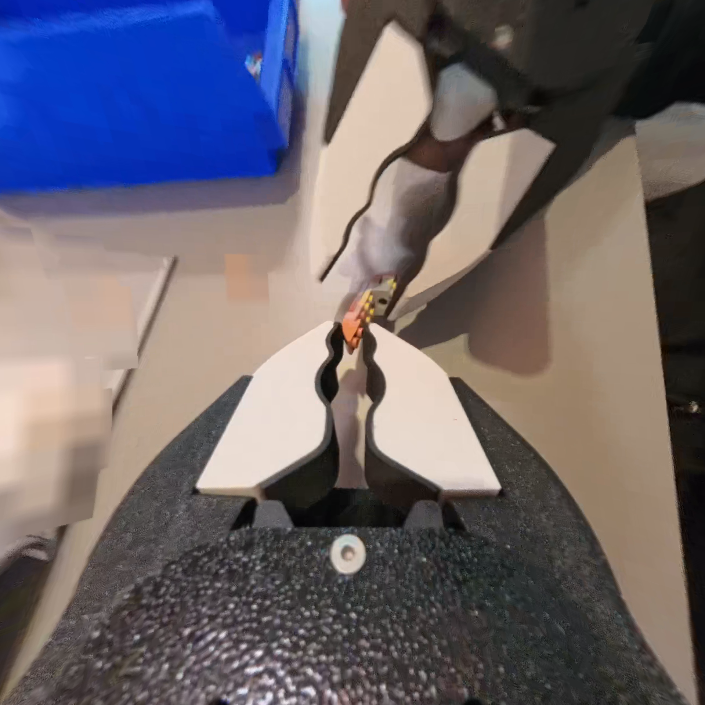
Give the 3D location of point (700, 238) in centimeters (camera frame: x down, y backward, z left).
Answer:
(-7.4, -19.3, -22.8)

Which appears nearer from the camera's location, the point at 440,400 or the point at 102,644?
the point at 102,644

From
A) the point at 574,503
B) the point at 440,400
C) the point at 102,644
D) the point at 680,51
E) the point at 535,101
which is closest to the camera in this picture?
the point at 102,644

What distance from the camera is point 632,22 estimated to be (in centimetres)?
9.2

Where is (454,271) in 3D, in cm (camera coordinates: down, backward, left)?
(-3.6, -13.3, -4.6)

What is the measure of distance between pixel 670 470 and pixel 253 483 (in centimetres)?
21.1

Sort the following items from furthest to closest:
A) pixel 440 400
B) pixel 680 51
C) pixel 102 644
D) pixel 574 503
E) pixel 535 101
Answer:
pixel 680 51, pixel 535 101, pixel 440 400, pixel 574 503, pixel 102 644

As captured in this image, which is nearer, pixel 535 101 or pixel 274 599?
pixel 274 599

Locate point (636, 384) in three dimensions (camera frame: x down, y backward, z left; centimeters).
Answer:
(1.8, -16.9, -16.2)

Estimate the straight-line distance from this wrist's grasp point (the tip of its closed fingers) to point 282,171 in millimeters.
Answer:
177

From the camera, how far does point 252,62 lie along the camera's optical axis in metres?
0.28

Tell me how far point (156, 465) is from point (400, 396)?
0.06m

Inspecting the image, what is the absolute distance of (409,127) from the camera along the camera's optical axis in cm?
11.1

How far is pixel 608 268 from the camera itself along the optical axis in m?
0.19

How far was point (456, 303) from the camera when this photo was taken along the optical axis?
0.19 m

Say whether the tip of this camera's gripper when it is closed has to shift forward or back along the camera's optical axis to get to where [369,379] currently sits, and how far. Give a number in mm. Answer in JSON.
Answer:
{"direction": "back", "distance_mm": 40}

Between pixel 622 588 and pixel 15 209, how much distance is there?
0.48 m

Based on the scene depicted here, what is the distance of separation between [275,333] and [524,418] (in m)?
0.16

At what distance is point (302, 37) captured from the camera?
294mm

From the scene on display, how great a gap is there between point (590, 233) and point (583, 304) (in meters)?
0.06

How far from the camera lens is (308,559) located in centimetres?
4.8

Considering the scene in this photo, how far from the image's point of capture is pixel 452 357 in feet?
0.60

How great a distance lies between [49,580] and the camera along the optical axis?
0.16 m

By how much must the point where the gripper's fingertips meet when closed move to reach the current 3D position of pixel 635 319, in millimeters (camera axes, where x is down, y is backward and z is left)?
(-9, -38, -173)

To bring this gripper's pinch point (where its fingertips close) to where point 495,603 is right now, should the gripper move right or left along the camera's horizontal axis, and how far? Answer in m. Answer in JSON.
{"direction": "right", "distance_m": 0.022}

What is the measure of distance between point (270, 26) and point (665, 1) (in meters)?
0.24
